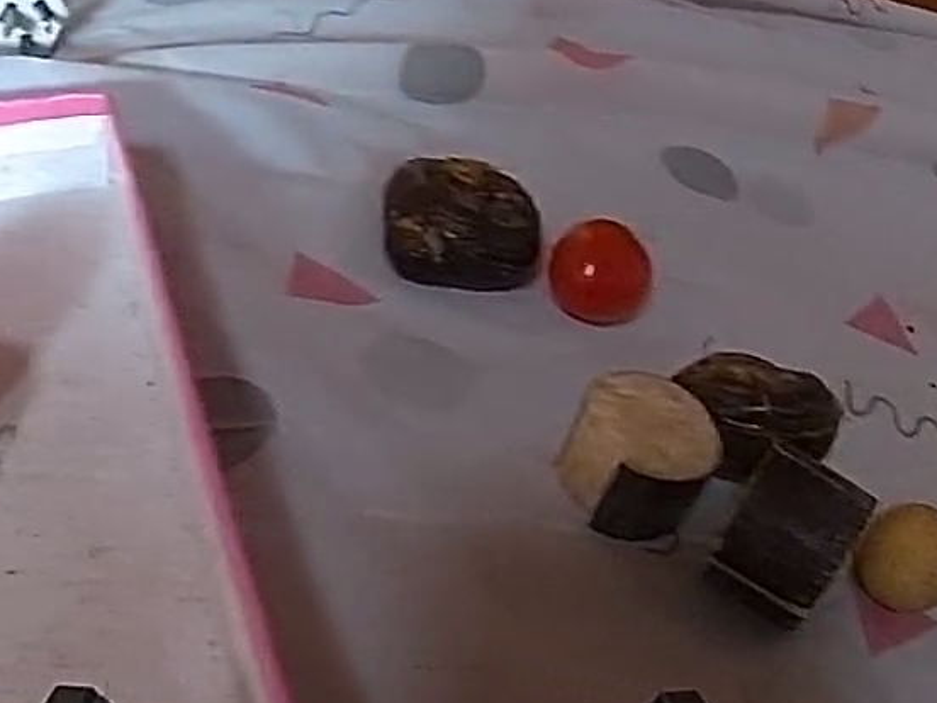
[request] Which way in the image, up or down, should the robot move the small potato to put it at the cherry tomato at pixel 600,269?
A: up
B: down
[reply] A: up
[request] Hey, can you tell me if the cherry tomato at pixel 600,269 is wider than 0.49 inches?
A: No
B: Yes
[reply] B: Yes
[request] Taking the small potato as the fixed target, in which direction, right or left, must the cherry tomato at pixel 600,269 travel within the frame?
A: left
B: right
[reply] B: right
